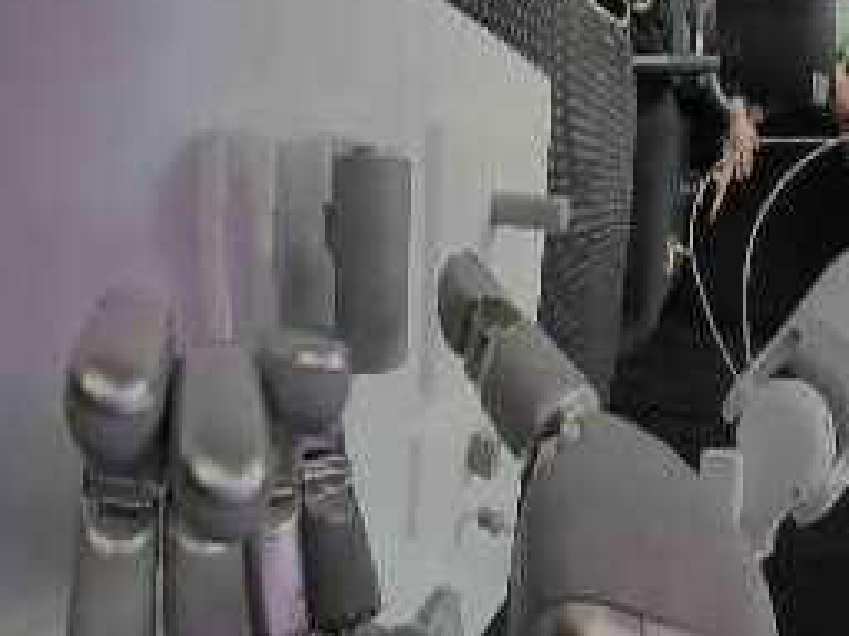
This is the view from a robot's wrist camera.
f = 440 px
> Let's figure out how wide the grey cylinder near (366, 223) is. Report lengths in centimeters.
2.4
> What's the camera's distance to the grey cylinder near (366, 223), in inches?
5.3
